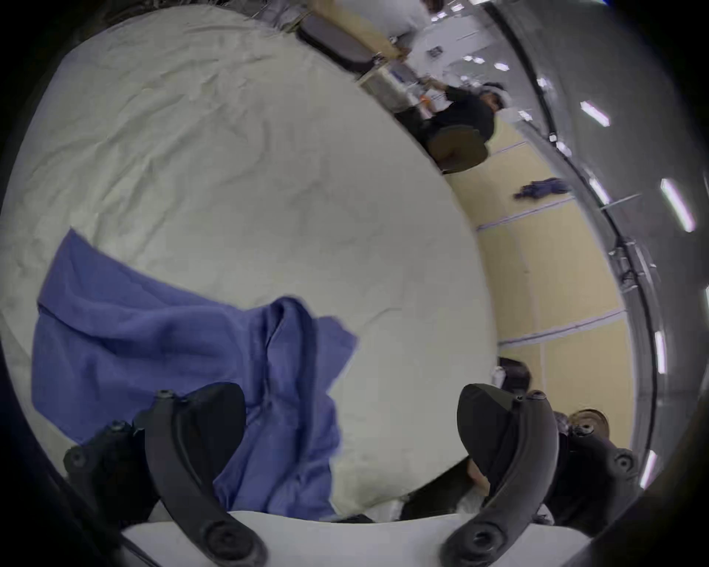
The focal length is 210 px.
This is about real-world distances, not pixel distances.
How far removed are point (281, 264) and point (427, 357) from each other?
12.23 inches

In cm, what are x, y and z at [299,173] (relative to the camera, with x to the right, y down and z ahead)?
(-7.2, -14.5, 24.3)

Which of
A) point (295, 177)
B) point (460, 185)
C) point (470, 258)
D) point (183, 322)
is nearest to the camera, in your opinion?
point (183, 322)

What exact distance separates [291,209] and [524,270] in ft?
5.25

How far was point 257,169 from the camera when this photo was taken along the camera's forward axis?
0.20 m

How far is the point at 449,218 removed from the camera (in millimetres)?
739

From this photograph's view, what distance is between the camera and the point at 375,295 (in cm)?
29.7

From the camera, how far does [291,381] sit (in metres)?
0.17

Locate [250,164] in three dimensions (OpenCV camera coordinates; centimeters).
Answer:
(-11.7, -13.5, 19.3)

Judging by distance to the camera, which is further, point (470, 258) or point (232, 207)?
point (470, 258)

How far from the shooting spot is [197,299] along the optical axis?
13.5 centimetres

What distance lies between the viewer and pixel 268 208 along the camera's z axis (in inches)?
7.94

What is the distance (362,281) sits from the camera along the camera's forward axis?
28.3 cm

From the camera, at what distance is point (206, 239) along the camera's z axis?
151 mm

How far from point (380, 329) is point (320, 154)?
0.28 m

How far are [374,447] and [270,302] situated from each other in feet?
0.76

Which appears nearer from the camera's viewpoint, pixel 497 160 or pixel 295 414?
pixel 295 414

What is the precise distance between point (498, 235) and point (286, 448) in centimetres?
185.4

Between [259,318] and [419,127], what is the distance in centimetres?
156.3

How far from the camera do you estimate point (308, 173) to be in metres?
0.26

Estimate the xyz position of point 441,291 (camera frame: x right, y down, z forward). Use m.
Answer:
(0.212, 0.016, 0.483)

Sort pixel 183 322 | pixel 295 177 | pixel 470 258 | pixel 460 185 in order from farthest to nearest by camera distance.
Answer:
1. pixel 460 185
2. pixel 470 258
3. pixel 295 177
4. pixel 183 322

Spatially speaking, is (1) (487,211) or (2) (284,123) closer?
(2) (284,123)
